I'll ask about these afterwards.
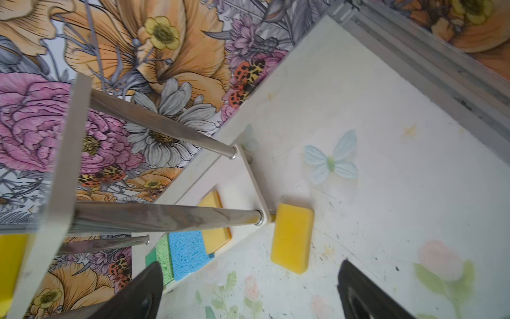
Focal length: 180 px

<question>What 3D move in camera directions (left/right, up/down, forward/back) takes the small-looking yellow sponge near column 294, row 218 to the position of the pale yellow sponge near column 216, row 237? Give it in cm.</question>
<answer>Left by 15.7 centimetres; down by 4.9 centimetres; forward by 4.2 centimetres</answer>
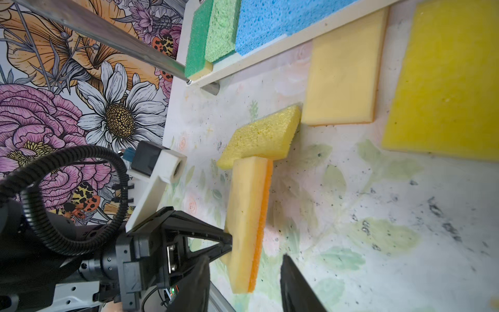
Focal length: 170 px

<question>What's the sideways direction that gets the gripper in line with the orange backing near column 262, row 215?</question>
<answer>Right</answer>
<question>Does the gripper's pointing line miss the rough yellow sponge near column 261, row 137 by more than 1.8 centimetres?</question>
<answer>Yes</answer>
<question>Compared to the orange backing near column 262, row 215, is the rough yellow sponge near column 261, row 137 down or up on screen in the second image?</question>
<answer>Up</answer>
